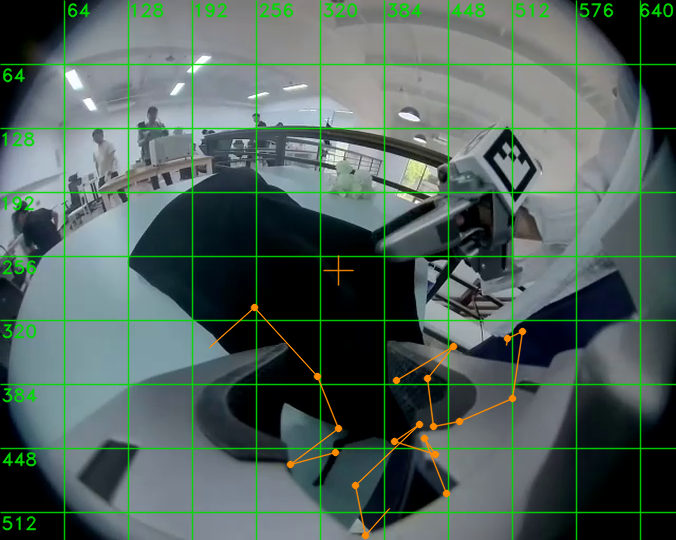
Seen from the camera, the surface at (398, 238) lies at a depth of 14.9 cm.
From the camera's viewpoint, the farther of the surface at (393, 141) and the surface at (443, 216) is the surface at (393, 141).
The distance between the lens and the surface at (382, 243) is 16.0 cm.
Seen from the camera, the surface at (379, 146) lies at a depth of 69.7 cm.
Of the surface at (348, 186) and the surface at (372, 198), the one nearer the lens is the surface at (348, 186).
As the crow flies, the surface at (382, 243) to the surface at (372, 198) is 42.0 cm.
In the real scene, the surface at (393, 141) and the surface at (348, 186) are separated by 51.1 cm, point to point.
